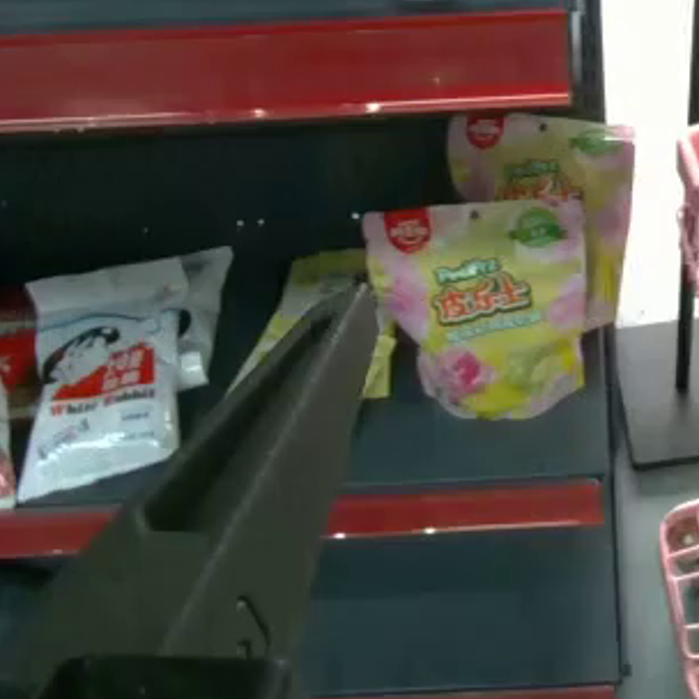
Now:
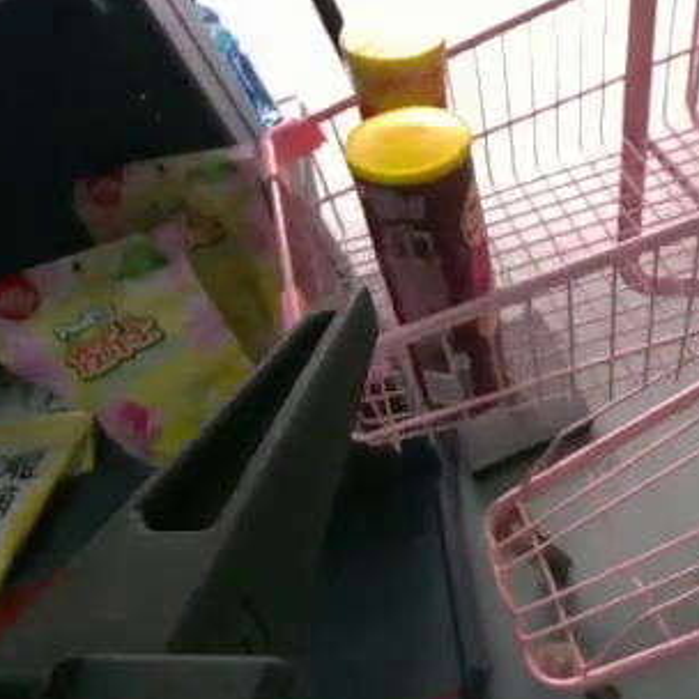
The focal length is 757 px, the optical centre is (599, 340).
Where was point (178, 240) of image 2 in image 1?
[576, 216]
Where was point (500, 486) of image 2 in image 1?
[666, 487]
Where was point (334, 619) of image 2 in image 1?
[500, 577]
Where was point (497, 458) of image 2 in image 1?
[665, 458]
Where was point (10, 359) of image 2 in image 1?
[384, 285]
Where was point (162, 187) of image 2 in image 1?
[541, 146]
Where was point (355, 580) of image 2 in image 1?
[525, 544]
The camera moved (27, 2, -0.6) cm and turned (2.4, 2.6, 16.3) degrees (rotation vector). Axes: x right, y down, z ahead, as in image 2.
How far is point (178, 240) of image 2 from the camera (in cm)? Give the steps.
Match in image 1: (576, 216)
Lens distortion: small
Corrected for the turn = (576, 216) rotated by (-2.4, -2.6, -16.3) degrees = (513, 264)
Parallax in x = 513 - 178 = 335 px
Pixels from centre = 513 - 599 = -86 px
Depth = (focal length * move right - pixels from centre * move ahead) / parallax = (757 * 27 - (-86) * (-0.6)) / 335 = (20439 - 51.6) / 335 = 20387.4 / 335 = 60.9 cm
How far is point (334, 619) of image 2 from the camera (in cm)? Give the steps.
Match in image 1: (500, 577)
Lens distortion: small
Corrected for the turn = (500, 577) rotated by (-2.4, -2.6, -16.3) degrees = (540, 637)
Parallax in x = 540 - 334 = 206 px
Pixels from centre = 540 - 599 = -59 px
Depth = (focal length * move right - pixels from centre * move ahead) / parallax = (757 * 27 - (-59) * (-0.6)) / 206 = (20439 - 35.4) / 206 = 20403.6 / 206 = 99.0 cm
